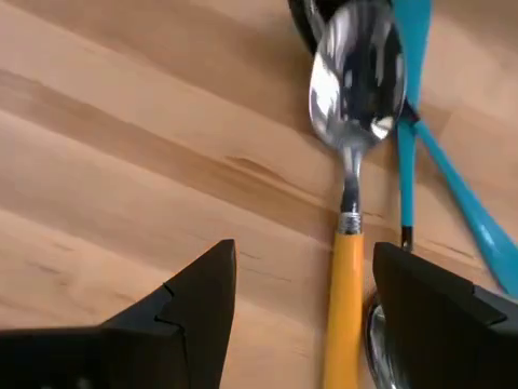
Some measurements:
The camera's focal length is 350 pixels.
After the teal handle at (513,268) and the orange handle at (344,318) trade places, the orange handle at (344,318) ends up on which side of where it started in the image, left or right? right
With left and right reversed by mistake, which of the teal handle at (513,268) or the orange handle at (344,318) would be picked as 'the one on the left'? the teal handle
